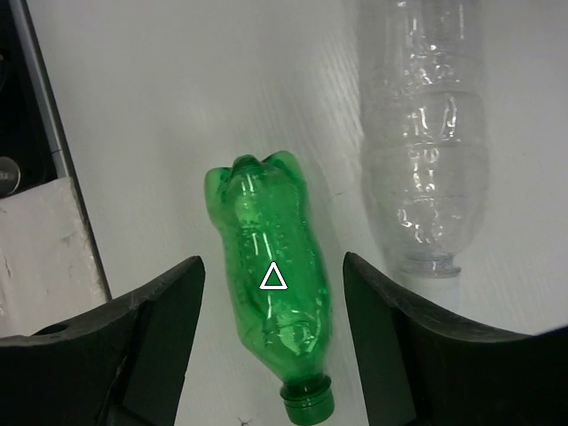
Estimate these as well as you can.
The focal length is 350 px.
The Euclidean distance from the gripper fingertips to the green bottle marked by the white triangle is 0.04 m.
